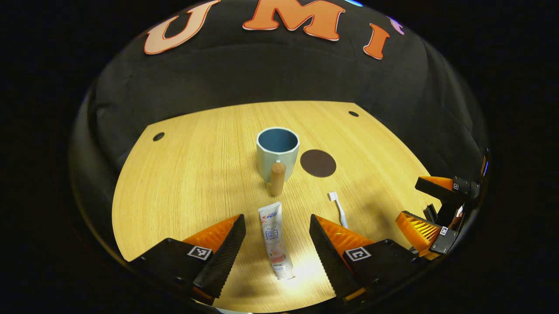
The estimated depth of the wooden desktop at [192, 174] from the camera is 29 cm.
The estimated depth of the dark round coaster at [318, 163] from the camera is 34 cm.
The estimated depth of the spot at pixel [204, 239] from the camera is 8 cm.
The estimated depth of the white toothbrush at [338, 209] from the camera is 26 cm.
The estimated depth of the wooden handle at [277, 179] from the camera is 21 cm.
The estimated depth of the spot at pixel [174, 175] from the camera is 28 cm.
